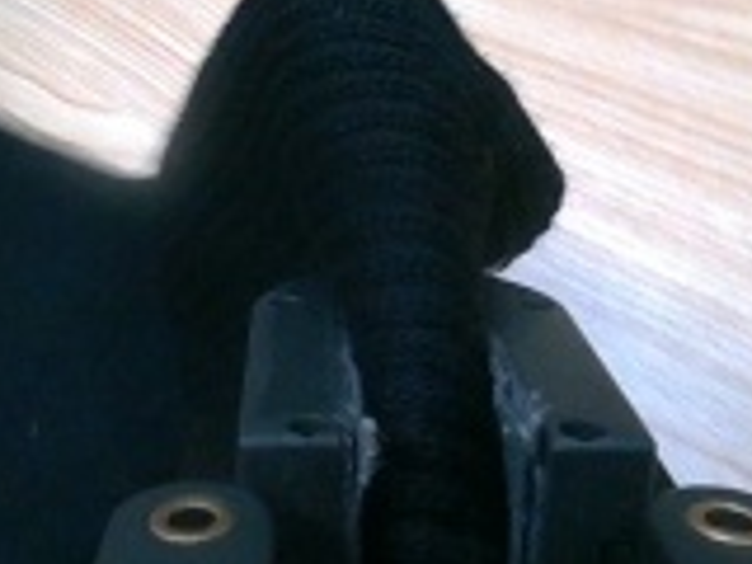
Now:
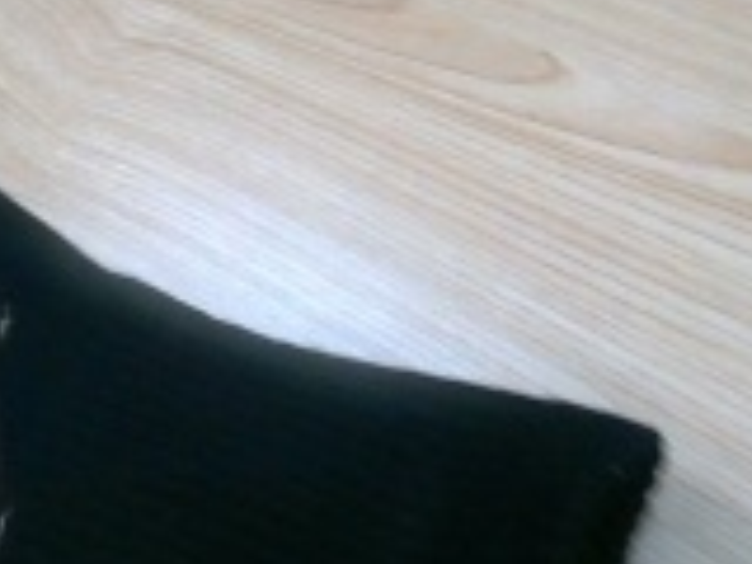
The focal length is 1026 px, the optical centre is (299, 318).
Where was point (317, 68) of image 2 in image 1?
[545, 15]
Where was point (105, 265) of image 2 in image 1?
hidden
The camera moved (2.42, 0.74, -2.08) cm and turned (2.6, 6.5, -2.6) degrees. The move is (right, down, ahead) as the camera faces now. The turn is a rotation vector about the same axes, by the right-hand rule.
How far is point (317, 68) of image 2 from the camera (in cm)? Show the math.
In image 1: (545, 15)
Lens distortion: small
Corrected for the turn = (545, 15) rotated by (-2.6, -6.5, 2.6) degrees = (434, 79)
Shift in x = 434 − 317 = 117 px
Pixels from centre = 434 − 299 = 135 px
Depth = (focal length × move right − pixels from centre × move ahead) / shift = (1026 × 2.42 − 135 × (-2.08)) / 117 = (2482.92 − (-280.8)) / 117 = 2763.72 / 117 = 23.6 cm
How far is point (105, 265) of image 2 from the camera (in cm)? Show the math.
In image 1: hidden, so can't triangulate
Estimated depth ≈ 20.4 cm
